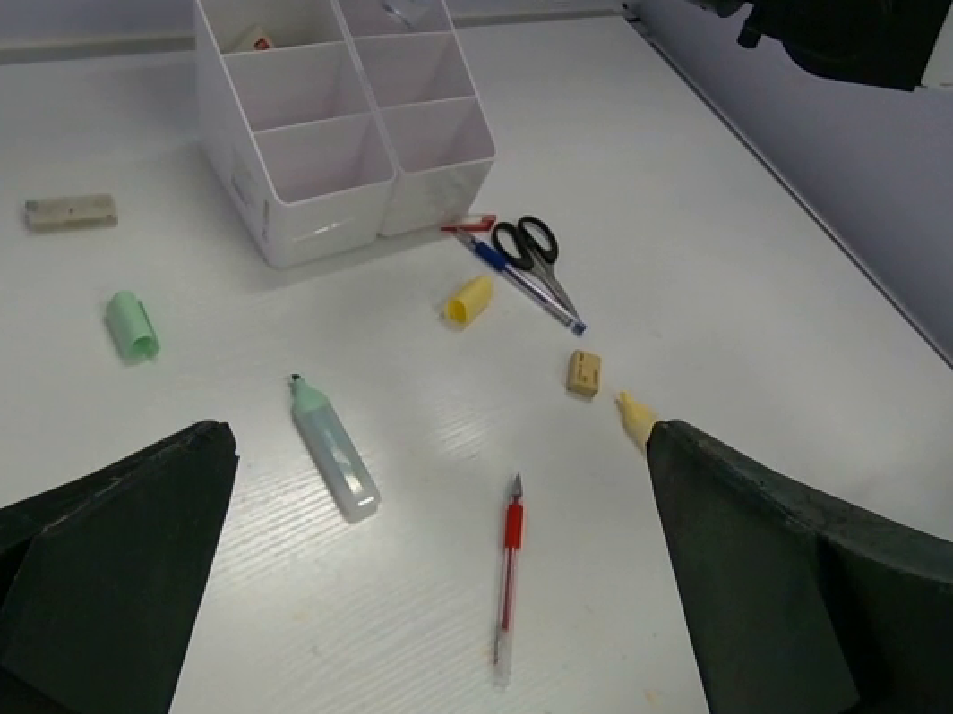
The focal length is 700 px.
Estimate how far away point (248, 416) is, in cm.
44.7
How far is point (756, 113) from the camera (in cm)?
85.3
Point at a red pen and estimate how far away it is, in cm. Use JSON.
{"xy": [516, 516], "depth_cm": 45.8}
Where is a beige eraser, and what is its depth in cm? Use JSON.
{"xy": [583, 378], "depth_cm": 53.5}
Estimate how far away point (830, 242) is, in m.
0.759
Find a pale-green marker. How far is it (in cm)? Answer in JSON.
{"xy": [332, 450], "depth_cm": 44.2}
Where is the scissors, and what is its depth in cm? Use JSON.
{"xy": [527, 244], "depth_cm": 60.7}
